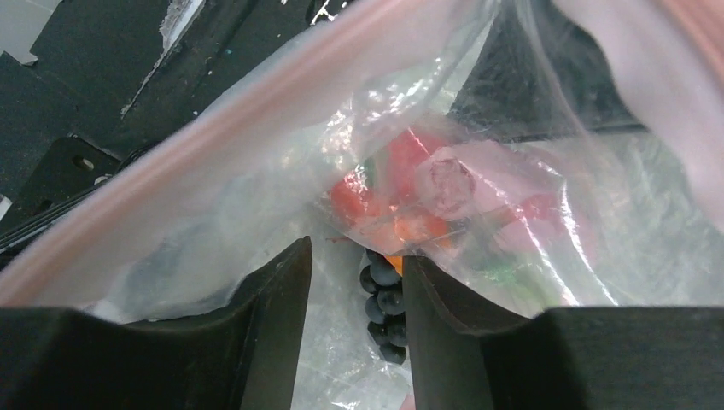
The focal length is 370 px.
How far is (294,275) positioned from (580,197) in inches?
9.00

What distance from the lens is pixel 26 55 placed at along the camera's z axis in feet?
0.622

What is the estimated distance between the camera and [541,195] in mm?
252

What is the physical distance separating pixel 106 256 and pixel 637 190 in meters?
0.357

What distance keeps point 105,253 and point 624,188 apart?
34.6 centimetres

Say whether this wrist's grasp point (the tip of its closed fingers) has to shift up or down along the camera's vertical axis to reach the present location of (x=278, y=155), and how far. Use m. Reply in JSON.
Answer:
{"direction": "up", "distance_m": 0.048}

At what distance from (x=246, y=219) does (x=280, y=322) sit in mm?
139

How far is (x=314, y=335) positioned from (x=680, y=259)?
29.0 cm

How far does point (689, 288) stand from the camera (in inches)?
11.70

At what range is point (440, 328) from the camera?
70 mm

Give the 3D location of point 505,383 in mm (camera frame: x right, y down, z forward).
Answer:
(17, 23, 46)

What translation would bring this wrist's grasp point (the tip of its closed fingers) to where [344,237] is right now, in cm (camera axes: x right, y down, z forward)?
(-1.0, 0.4, 9.3)

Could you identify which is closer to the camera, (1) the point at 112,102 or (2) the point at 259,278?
(2) the point at 259,278

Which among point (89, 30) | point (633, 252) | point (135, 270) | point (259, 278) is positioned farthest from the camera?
point (633, 252)

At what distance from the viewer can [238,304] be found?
82 mm

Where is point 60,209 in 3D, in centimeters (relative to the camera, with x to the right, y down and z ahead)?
(-17.1, 0.4, 20.3)

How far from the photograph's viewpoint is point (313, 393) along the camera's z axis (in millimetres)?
261

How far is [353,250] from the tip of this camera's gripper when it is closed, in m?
0.097

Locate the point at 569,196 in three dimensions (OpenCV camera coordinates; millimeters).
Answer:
(142, -5, 261)

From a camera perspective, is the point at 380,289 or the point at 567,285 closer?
the point at 380,289

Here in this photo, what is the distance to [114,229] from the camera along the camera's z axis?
0.687 feet

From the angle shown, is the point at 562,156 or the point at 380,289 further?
the point at 562,156

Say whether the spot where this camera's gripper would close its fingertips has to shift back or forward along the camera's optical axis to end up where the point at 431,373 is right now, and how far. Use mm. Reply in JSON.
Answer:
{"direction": "back", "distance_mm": 70}

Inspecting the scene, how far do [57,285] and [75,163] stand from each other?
2.63 inches

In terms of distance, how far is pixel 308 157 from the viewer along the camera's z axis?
8.90 inches

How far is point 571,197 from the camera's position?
261 mm

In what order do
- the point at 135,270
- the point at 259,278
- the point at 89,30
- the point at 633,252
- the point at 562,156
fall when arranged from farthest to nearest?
the point at 633,252, the point at 562,156, the point at 135,270, the point at 89,30, the point at 259,278
